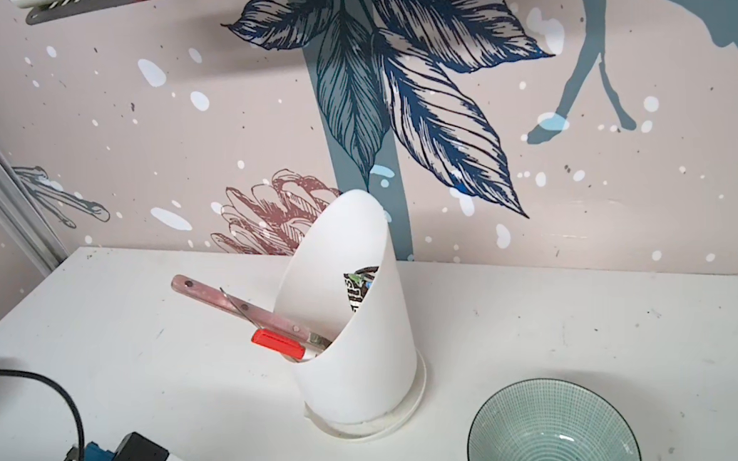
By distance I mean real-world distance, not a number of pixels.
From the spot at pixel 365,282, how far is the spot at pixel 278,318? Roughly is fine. 8 cm
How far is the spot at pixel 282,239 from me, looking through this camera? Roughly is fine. 68 cm
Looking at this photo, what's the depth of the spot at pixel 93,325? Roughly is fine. 64 cm
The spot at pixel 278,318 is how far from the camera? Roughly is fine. 40 cm
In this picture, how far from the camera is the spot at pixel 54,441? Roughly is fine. 50 cm
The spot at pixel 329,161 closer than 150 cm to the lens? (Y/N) Y
